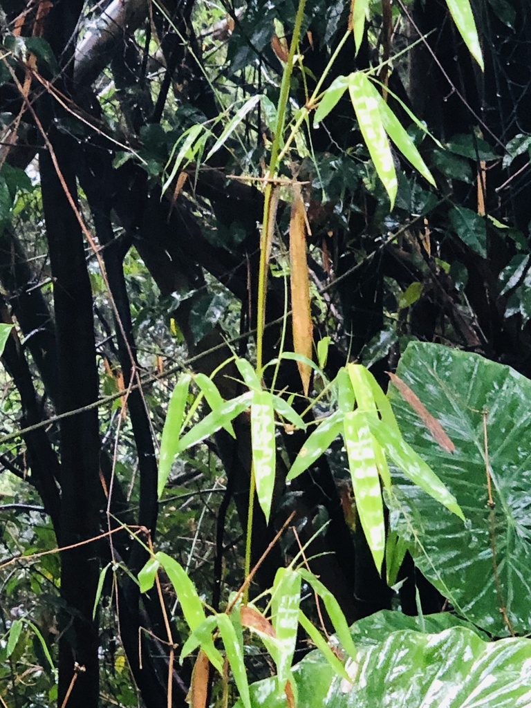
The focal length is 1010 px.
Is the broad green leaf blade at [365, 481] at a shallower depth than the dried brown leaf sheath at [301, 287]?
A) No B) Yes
B
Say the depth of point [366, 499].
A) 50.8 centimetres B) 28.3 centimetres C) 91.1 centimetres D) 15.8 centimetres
C
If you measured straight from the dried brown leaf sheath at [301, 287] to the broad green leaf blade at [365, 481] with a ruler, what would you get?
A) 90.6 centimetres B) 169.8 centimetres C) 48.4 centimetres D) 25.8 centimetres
D
